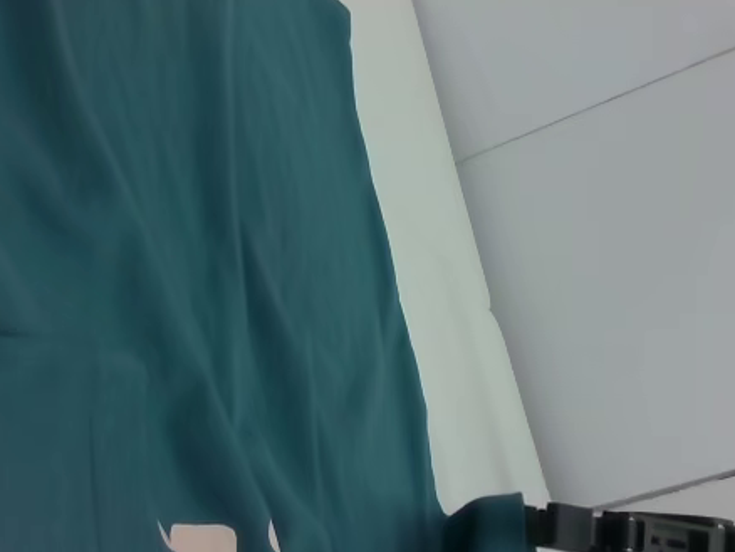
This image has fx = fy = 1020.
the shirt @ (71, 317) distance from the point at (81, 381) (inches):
1
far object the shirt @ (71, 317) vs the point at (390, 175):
point at (390, 175)
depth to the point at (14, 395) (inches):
10
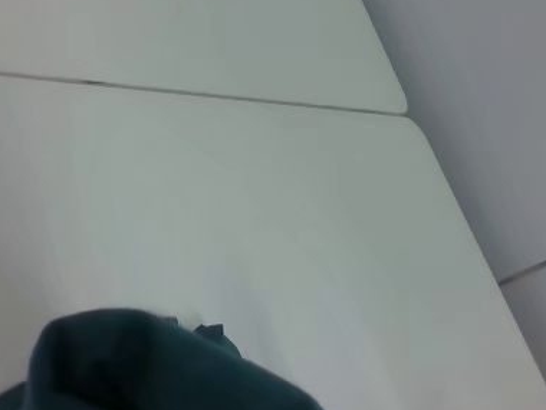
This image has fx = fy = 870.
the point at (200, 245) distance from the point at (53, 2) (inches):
7
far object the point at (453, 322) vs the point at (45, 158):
point at (453, 322)
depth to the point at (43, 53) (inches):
21
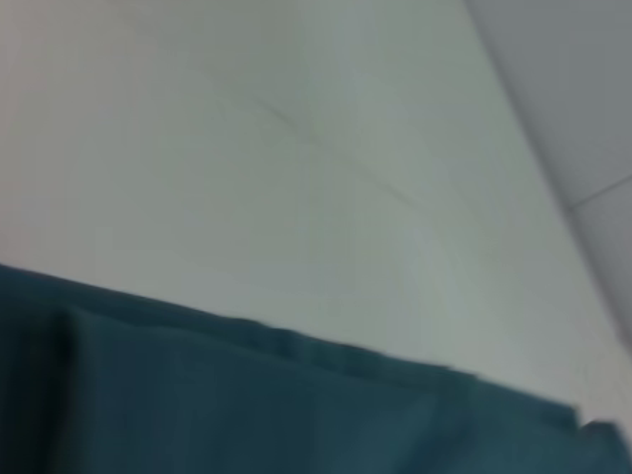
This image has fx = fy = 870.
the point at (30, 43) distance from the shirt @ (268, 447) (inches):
7
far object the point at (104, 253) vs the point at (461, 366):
point at (461, 366)
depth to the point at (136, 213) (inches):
13
